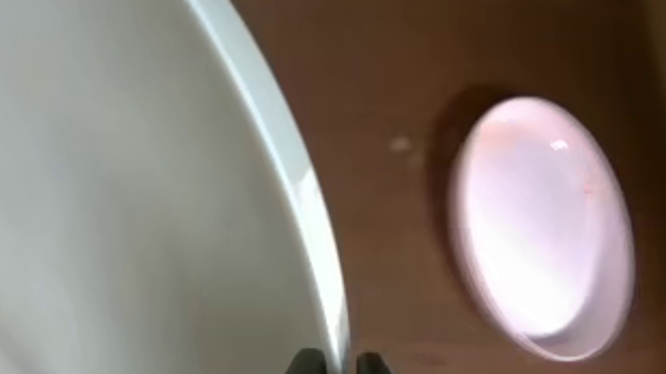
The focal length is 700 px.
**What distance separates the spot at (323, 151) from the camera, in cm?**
~41.4 cm

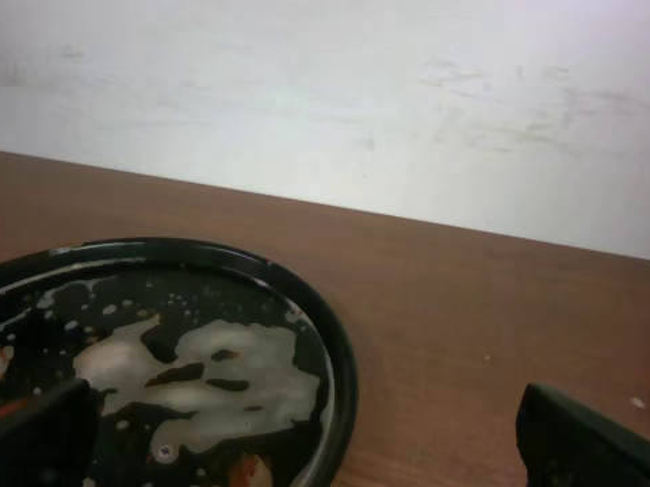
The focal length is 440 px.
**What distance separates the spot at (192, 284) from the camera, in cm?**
~43.2 cm

